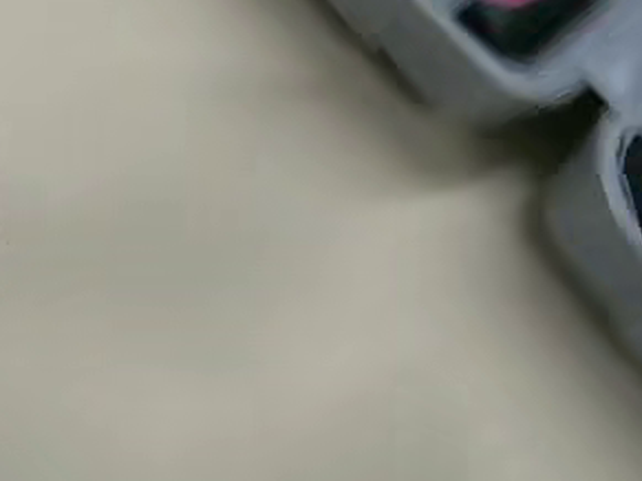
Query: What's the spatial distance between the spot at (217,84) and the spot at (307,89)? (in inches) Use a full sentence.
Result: The segment joining the spot at (217,84) and the spot at (307,89) has a length of 0.6 in.
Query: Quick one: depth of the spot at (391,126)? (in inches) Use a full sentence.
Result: The camera sees the spot at (391,126) at a depth of 6.1 in.
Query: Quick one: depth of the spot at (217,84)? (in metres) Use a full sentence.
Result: The spot at (217,84) appears at a camera distance of 0.142 m.
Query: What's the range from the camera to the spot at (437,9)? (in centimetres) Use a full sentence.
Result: The spot at (437,9) sits 14.6 cm from the camera.
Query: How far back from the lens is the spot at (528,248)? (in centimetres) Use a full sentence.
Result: From where the picture was taken, the spot at (528,248) is about 15.6 cm away.
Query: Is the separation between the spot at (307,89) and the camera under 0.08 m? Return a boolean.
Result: false
